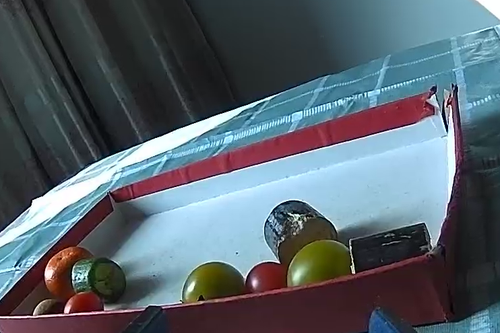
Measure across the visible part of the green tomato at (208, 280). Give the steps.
Real size: about 3.0 cm
Endpoints: (184, 285), (241, 275)
Size in pixels = sqrt((241 - 184)^2 + (285 - 275)^2) = 58 px
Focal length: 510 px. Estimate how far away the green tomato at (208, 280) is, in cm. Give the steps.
Depth = focal length * real size / size in pixels = 510 * 3.0 / 58 = 26.4 cm
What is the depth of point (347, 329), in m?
0.211
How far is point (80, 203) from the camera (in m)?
0.645
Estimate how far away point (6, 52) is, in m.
0.968
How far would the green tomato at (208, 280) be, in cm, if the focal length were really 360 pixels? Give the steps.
Depth = focal length * real size / size in pixels = 360 * 3.0 / 58 = 18.6 cm
